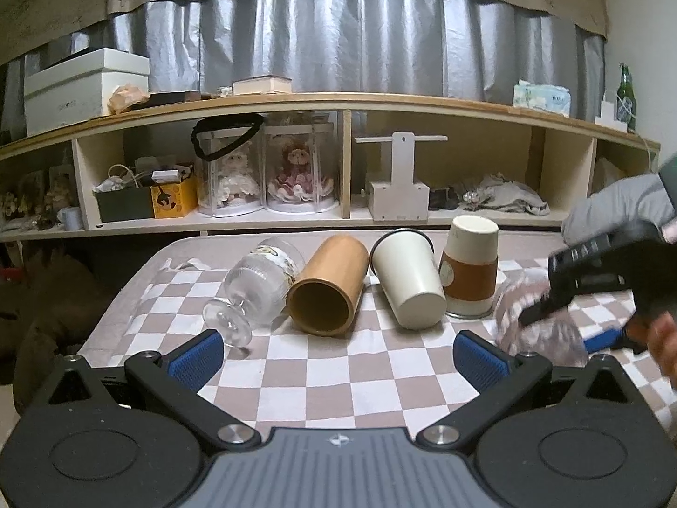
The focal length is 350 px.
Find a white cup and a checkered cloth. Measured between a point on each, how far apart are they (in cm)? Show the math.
White cup: pixel (402, 259), depth ≈ 38.9 cm
Checkered cloth: pixel (381, 375), depth ≈ 30.7 cm
Offset across the image ≈ 11.0 cm
Depth offset = 38.9 - 30.7 = 8.2 cm
Straight-line distance = √(offset across the image² + depth offset²) = √(11.0² + 8.2²) = 13.7 cm
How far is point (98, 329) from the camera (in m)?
0.44
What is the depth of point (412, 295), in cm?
34.6
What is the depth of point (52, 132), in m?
0.63
